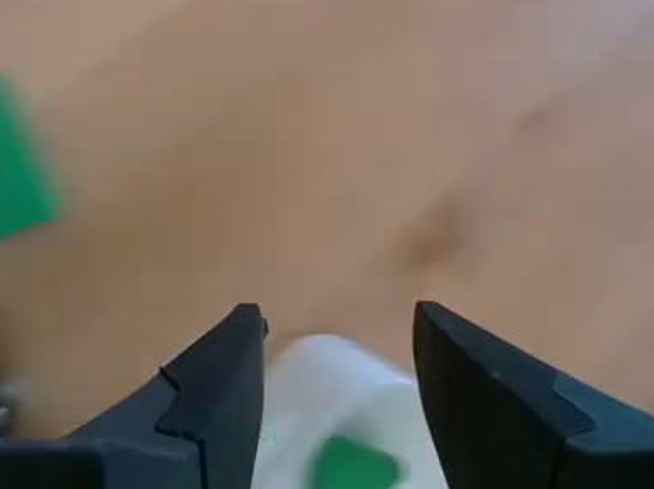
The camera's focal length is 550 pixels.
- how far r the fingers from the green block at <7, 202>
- 0.16 metres
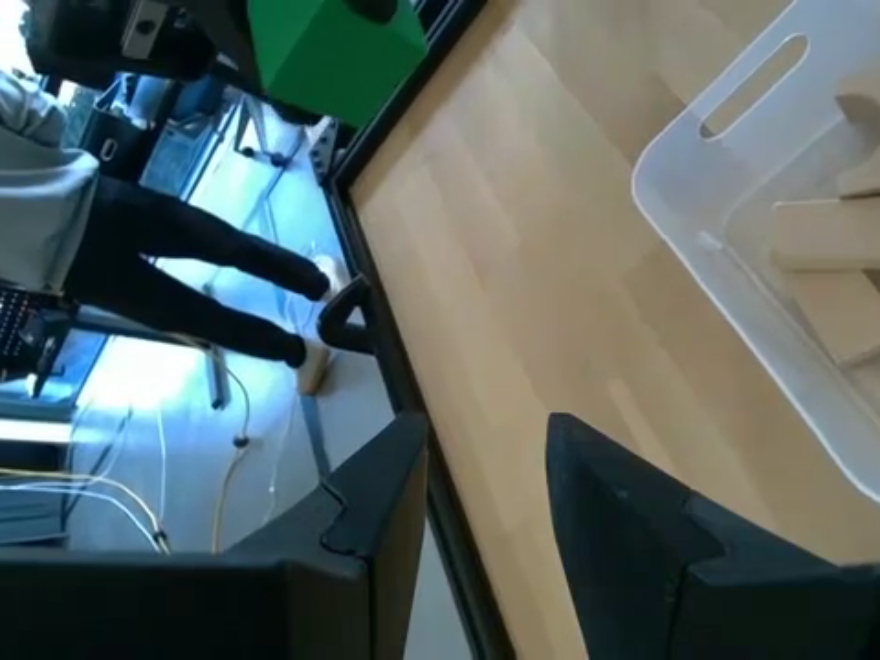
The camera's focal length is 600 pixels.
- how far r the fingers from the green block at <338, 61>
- 0.10 metres
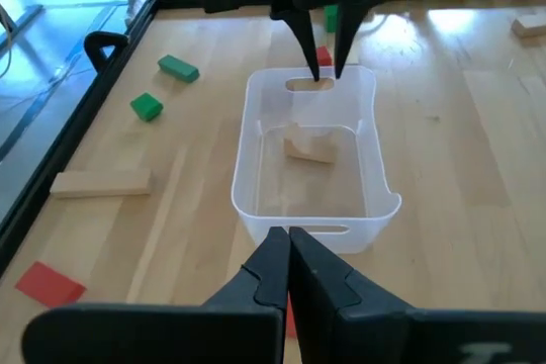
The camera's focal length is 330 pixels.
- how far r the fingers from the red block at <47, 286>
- 0.31 metres
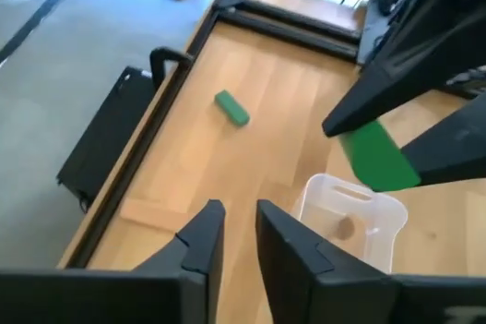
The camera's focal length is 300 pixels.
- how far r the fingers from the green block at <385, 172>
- 0.08 metres
